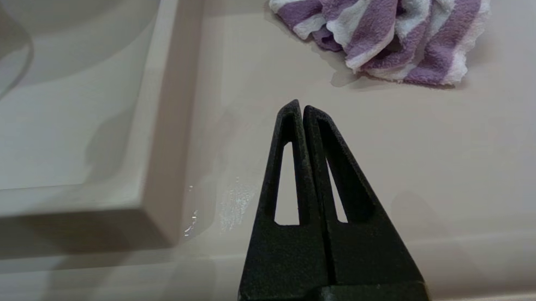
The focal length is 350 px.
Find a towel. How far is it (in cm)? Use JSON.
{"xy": [387, 13], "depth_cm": 23.8}
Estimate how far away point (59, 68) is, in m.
0.376
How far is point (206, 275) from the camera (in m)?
0.202
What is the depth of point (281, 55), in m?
0.299
